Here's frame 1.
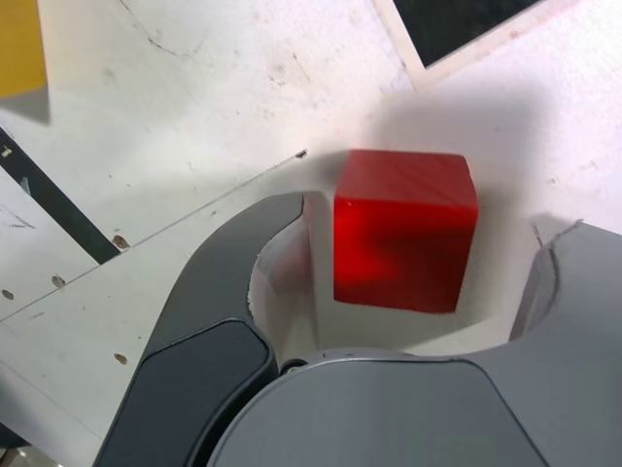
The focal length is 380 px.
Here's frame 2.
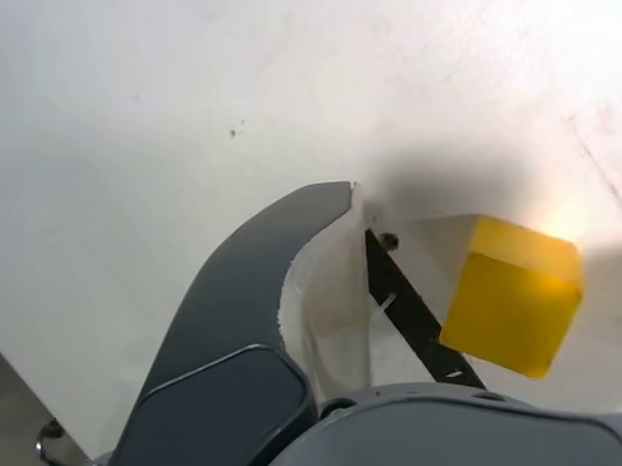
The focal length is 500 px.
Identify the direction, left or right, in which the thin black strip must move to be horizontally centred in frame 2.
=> left
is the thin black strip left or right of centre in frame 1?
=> left
